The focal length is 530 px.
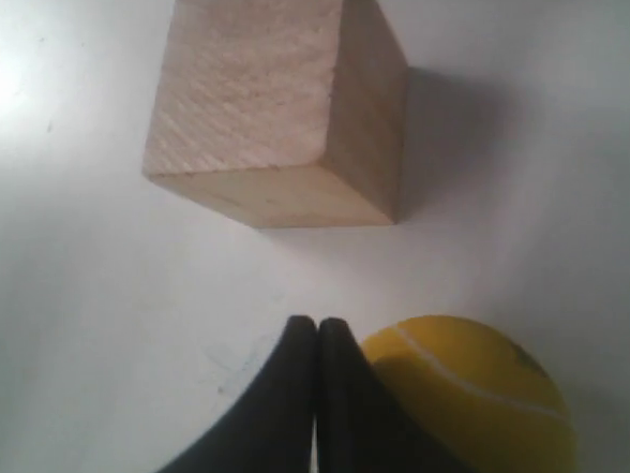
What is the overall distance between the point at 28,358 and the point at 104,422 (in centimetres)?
5.4

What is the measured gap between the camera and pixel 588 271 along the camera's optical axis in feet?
0.469

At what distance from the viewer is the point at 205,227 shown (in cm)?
20.6

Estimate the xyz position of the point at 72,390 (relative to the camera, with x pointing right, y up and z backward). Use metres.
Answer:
(-0.096, -0.061, -0.213)

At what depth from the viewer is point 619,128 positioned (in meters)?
0.152

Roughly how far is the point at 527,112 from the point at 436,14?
0.165 feet

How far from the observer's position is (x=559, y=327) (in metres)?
0.142

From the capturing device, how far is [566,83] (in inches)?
6.37

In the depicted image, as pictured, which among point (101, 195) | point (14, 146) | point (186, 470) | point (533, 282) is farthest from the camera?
point (14, 146)

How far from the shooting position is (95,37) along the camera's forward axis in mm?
269

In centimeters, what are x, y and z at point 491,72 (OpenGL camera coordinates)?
(5.8, 5.4, -17.2)

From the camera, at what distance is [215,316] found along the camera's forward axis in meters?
0.193

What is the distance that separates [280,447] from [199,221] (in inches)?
5.83

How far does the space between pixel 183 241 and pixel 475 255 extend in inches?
4.42

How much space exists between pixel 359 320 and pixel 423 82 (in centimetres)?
8.4

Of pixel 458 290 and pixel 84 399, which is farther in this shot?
pixel 84 399

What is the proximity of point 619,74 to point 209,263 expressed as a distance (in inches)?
5.90

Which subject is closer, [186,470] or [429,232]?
[186,470]

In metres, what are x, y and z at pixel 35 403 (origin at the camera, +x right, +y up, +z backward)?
(-0.113, -0.068, -0.219)

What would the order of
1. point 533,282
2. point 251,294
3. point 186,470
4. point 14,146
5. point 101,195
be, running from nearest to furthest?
point 186,470 → point 533,282 → point 251,294 → point 101,195 → point 14,146

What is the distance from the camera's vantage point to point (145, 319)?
207 mm

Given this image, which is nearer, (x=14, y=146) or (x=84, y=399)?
(x=84, y=399)

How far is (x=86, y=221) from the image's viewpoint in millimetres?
236
